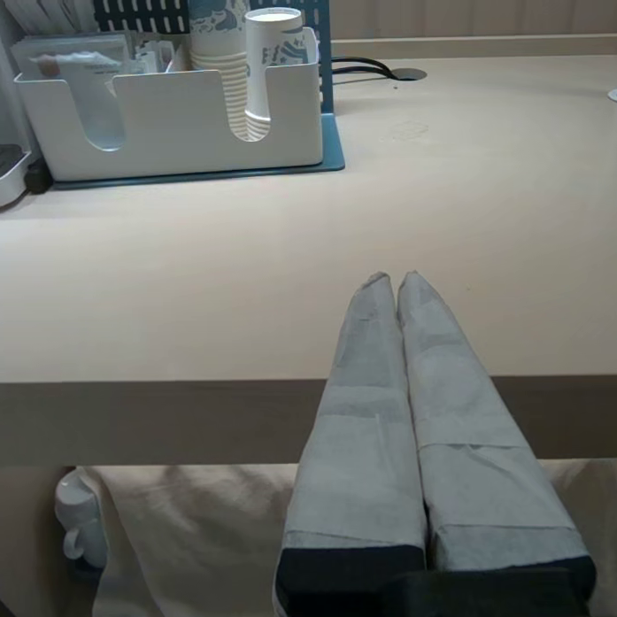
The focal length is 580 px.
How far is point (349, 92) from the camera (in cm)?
77.1
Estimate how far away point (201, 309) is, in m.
0.42
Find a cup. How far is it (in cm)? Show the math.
Position in the image: (276, 38)
Endpoints: (248, 63), (311, 61)
Span in the image = sqrt((311 - 248)**2 + (63 - 61)**2) = 63 px
Physical span ~ 5.9 cm
Depth = focal length * physical span / span in the image = 580 * 5.9 / 63 = 54.3 cm
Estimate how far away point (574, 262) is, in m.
0.46
